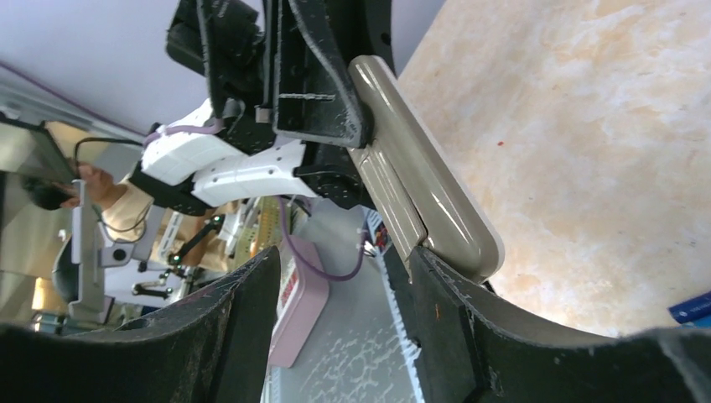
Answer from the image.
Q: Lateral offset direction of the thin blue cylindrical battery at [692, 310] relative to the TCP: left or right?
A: right
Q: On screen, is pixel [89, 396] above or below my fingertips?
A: below
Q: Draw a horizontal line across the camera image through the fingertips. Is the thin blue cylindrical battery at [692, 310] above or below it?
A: below
